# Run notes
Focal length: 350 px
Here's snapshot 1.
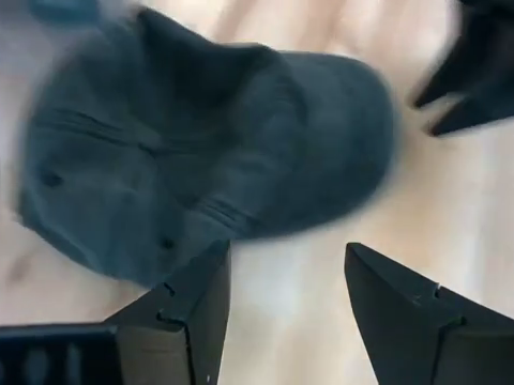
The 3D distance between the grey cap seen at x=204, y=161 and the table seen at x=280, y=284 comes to 11.4 centimeters.
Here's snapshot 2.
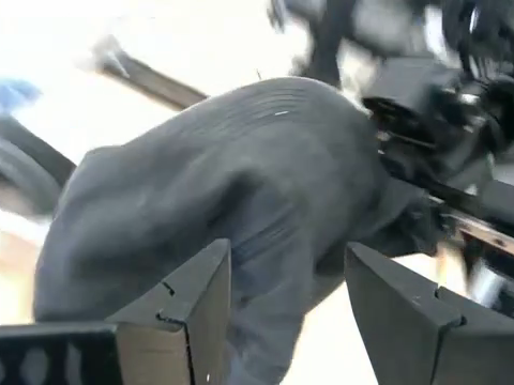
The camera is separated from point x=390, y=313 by 7.8 centimeters.
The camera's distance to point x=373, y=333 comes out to 8.7 centimeters.
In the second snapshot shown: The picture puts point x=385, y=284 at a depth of 7.9 centimeters.
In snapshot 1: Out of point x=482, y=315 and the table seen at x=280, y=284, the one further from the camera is the table seen at x=280, y=284.
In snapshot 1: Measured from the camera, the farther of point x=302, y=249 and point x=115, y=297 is point x=302, y=249.
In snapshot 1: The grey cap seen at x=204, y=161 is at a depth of 26.6 centimeters.
